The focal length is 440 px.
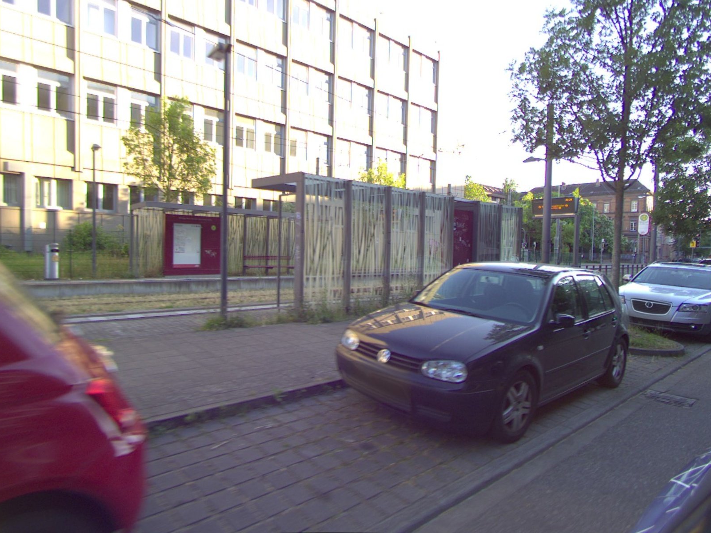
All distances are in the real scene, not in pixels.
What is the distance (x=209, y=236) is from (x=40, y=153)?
11008 millimetres

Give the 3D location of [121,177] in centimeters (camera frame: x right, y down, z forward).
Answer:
(-1302, -477, 2379)

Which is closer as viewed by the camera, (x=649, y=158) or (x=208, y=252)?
(x=649, y=158)

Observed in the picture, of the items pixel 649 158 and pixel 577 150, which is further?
pixel 649 158

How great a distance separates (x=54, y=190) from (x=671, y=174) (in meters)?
27.9

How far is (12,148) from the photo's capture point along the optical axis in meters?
20.3

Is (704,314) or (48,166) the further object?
(48,166)

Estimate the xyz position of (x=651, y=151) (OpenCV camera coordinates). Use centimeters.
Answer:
(536, -202, 833)

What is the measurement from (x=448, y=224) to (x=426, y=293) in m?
6.71

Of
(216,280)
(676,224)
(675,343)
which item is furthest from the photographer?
(676,224)

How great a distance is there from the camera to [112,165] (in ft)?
76.7

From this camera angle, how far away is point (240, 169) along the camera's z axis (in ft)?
94.8

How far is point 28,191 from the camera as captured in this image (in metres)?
20.8

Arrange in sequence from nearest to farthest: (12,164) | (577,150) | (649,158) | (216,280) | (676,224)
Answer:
(577,150) < (649,158) < (216,280) < (676,224) < (12,164)

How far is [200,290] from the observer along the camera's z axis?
15443 mm

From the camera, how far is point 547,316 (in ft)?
13.6

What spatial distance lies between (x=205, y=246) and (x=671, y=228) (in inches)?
724

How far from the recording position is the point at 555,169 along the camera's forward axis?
15.5 metres

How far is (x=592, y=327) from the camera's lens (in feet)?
15.4

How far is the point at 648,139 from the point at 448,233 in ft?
14.7

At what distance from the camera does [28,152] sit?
20.8 m

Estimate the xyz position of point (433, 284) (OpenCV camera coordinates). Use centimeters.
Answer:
(90, 20, 519)

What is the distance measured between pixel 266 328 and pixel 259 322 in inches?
20.6
